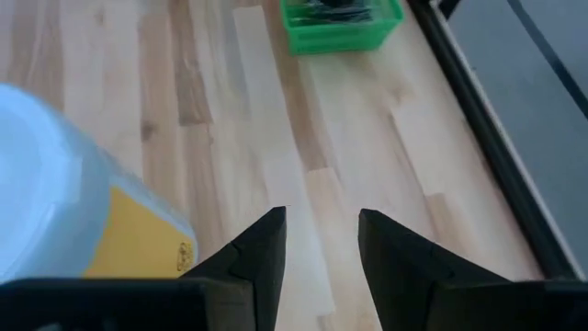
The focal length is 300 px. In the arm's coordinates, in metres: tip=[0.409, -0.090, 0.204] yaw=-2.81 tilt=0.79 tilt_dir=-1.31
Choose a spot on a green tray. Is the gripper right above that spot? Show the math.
Green tray: pixel (315, 37)
Going straight down, the gripper lands at: (290, 271)
Error right in the picture ≈ 0.026 m
Error up in the picture ≈ 0.276 m
Picture right, in the arm's axes = (cos(yaw), sin(yaw)) = (cos(-2.81), sin(-2.81)) = (-0.946, -0.326)
Picture up, in the arm's axes = (-sin(yaw), cos(yaw)) = (0.326, -0.946)
Move = error right * picture right + error up * picture up = 0.026 * (-0.946, -0.326) + 0.276 * (0.326, -0.946) = (0.065, -0.270) m
Target = tip + move = (0.409, -0.090) + (0.065, -0.270) = (0.474, -0.360) m
Length of the move = sqrt(0.065^2 + (-0.270)^2) = 0.278 m
Lined up (within 0.02 m)? 0.278 >= 0.02, so no
